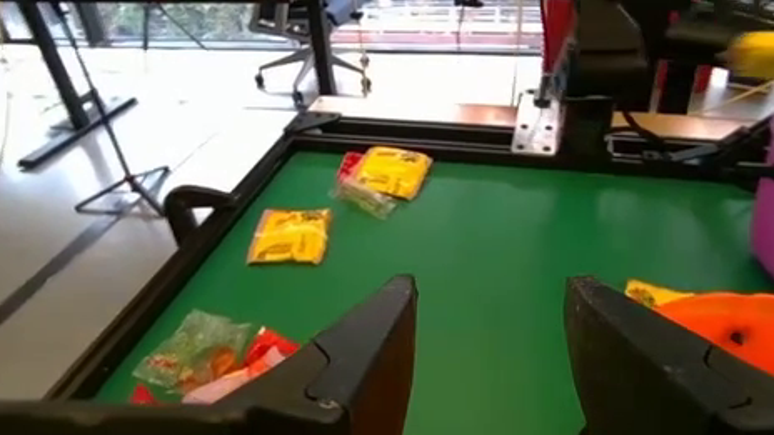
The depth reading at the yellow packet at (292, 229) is 21.3 in.
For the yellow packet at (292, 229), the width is 2.9 in.
